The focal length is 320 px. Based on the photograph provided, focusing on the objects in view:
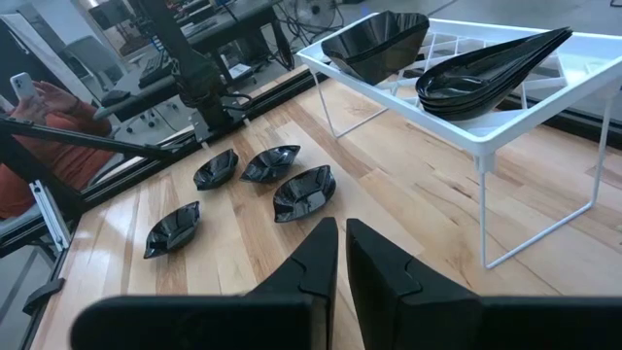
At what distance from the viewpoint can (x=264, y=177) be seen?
1.619ft

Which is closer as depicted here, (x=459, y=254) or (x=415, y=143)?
(x=459, y=254)

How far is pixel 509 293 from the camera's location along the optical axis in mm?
258

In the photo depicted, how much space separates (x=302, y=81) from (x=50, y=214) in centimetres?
59.4

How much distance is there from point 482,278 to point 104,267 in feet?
1.759

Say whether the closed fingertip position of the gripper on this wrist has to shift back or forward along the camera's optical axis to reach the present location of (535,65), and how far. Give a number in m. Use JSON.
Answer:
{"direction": "forward", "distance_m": 0.110}

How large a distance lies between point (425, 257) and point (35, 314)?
56.9cm

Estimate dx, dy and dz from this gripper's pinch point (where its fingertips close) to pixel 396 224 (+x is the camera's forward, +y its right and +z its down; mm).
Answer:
(238, 83, 33)

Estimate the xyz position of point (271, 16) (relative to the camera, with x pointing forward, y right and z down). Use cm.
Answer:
(125.0, -15.8, -64.3)

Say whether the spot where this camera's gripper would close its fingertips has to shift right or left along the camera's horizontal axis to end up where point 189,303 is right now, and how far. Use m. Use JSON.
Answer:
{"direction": "left", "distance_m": 0.024}

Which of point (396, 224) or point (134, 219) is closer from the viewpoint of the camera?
point (396, 224)

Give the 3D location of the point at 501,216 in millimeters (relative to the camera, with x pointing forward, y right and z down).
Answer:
(312, 190, 39)

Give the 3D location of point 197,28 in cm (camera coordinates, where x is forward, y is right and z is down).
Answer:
(126.2, -45.8, -59.9)

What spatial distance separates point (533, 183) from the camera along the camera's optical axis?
0.328 m

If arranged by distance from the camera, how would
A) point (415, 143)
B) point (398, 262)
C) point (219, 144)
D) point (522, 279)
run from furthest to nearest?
point (219, 144), point (415, 143), point (522, 279), point (398, 262)

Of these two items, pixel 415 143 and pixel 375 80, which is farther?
pixel 415 143

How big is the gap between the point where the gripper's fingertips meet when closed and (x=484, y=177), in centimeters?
14.4

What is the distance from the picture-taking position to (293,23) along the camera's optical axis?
3.654 m

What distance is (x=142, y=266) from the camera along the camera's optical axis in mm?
466

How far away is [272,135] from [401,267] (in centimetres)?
57.3

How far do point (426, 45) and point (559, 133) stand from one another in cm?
19.4

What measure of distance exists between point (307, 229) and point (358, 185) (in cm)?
8.8

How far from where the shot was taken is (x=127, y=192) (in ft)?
2.213

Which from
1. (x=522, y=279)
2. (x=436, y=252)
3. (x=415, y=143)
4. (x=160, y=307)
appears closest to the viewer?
(x=160, y=307)

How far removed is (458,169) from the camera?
37.6 cm

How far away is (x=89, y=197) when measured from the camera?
0.686 meters

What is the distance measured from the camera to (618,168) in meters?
0.307
